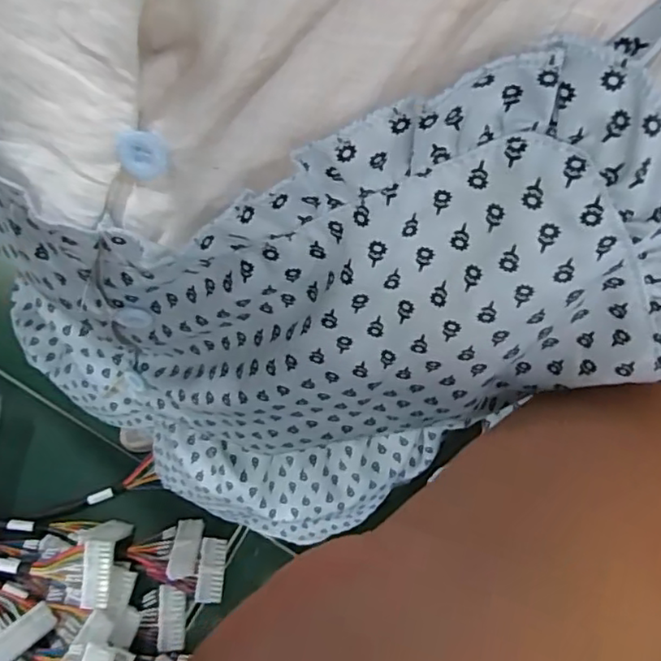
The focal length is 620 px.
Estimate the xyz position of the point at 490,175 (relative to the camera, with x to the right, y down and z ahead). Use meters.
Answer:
(0.037, -0.036, 0.143)

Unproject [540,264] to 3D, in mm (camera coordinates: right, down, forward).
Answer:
(50, -16, 147)

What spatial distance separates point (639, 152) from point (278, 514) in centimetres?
28.0

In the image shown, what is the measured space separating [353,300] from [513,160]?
0.174 feet

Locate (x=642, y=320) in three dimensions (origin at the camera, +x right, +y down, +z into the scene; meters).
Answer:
(0.083, -0.003, 0.163)

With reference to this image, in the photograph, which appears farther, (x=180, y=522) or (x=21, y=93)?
(x=180, y=522)

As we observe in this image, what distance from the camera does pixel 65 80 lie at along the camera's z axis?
0.498ft

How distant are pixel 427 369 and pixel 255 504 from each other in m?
0.198

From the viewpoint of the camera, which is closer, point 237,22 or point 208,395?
point 237,22

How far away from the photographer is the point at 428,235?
15.5 centimetres

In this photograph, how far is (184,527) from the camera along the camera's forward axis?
1.751ft

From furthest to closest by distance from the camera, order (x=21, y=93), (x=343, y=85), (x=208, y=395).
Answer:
(x=208, y=395) → (x=21, y=93) → (x=343, y=85)

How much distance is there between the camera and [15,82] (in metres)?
0.155

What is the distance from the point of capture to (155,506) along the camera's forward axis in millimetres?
548

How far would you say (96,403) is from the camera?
35.8 cm

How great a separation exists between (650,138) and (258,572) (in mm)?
498

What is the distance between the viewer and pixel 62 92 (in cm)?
15.4

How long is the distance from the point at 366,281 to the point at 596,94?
0.067m

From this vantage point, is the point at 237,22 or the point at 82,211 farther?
the point at 82,211

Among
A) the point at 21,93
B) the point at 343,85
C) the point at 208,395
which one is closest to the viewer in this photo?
the point at 343,85

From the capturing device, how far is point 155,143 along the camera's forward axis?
156 mm

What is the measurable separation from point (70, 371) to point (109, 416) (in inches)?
1.44

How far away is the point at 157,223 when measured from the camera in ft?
0.555
